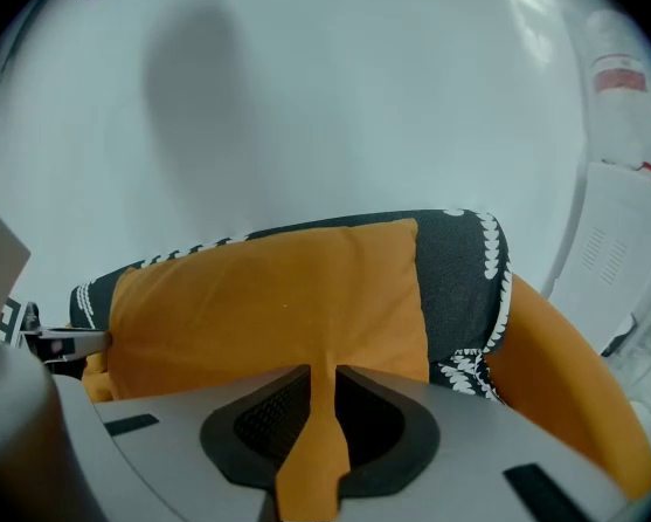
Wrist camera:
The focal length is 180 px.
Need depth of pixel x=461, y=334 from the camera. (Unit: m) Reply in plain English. Pixel x=461, y=334 lies at roughly 0.244 m from the camera.
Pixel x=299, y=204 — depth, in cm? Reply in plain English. Pixel x=299, y=204 appears at a camera distance of 27.8 cm.
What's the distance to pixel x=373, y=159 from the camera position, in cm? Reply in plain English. The distance from the camera to pixel x=373, y=159 is 24.8 cm.
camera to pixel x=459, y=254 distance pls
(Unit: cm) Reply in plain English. Relative to the camera, pixel x=459, y=254 sits at a depth of 23.9 cm.
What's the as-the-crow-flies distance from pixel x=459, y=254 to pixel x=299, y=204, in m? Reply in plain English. The actual distance between pixel x=459, y=254 and pixel x=299, y=204 is close to 0.267 m.
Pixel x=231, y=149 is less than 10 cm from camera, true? no
